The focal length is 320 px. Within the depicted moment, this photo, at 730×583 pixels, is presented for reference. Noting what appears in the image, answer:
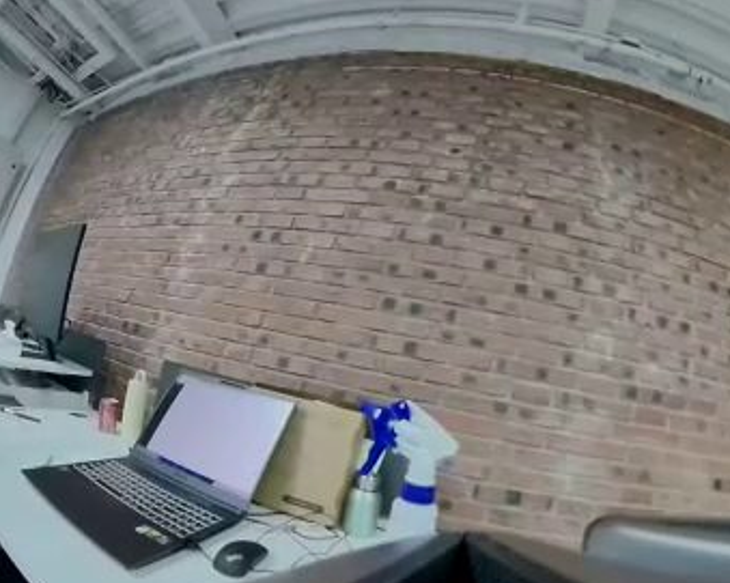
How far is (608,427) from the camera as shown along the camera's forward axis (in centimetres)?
63.9

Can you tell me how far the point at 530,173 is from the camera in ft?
3.17

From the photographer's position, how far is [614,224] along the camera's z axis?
83.6cm

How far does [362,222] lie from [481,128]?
537mm

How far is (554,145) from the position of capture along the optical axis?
0.99 meters

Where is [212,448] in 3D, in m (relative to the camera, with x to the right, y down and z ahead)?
(-0.321, 0.296, 0.600)

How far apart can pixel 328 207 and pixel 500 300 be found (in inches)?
24.25

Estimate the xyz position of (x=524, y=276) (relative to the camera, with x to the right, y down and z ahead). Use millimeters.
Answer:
(439, -57, 848)

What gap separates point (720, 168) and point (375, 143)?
1.33m

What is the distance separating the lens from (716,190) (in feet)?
2.59

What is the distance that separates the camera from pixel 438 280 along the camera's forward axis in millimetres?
907

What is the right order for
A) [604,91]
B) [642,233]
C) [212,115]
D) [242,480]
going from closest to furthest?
[242,480]
[642,233]
[604,91]
[212,115]

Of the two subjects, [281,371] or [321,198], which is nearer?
[281,371]

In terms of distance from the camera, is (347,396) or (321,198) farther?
(321,198)

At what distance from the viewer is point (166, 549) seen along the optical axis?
13.06 inches

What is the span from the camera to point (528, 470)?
2.157 feet

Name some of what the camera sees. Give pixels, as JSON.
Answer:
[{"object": "spray bottle", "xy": [420, 476]}]

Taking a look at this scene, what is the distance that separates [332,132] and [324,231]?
427 millimetres
